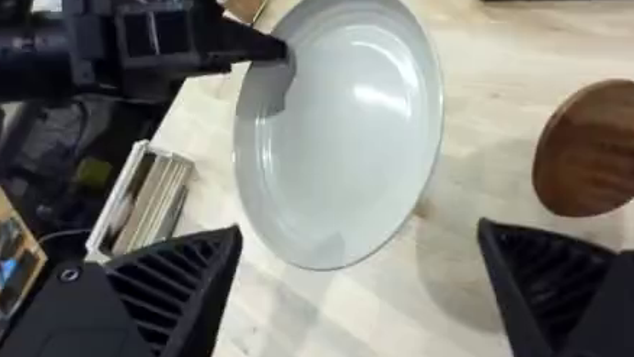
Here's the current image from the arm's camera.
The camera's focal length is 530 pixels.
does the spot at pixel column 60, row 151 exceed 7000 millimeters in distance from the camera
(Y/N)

N.

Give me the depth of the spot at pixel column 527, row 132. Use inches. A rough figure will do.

I'd estimate 20 inches.

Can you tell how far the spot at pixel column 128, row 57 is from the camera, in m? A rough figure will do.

Around 0.33 meters.

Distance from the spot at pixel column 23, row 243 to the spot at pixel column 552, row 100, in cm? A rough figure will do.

Around 140 centimeters, point to point.

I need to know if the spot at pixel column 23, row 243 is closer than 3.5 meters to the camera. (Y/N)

Y.

